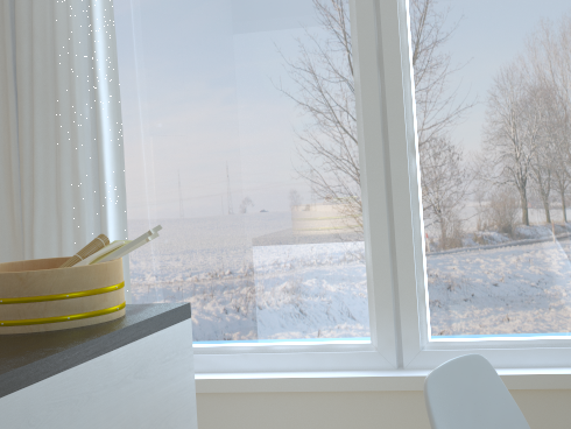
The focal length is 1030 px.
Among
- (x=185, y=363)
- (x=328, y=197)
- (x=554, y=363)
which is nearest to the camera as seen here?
(x=185, y=363)

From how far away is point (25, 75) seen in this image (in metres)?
3.88

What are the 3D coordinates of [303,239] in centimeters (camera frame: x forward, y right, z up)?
(380, 7, -9)

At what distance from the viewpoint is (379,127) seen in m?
3.66

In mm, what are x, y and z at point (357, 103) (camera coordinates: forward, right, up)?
(3692, 258, 401)

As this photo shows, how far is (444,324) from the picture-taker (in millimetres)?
3667

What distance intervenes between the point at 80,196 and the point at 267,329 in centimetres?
84

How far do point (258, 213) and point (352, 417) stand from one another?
804 mm

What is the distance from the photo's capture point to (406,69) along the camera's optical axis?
363cm

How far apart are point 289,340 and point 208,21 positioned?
48.2 inches

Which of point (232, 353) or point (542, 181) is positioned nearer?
point (542, 181)

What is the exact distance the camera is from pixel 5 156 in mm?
3954

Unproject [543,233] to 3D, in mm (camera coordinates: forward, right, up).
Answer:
(3545, 893, -67)

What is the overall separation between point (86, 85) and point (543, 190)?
1.71m

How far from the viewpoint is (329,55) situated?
373 centimetres

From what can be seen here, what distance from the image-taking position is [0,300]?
239 cm

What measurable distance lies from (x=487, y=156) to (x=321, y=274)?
74 cm

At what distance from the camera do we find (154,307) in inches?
106

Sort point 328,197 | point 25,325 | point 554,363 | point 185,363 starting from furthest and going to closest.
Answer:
point 328,197 > point 554,363 > point 185,363 > point 25,325

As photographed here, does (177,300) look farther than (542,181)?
Yes

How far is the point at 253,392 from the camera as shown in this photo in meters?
3.79

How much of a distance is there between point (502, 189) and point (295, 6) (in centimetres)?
101

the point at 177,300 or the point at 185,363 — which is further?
the point at 177,300
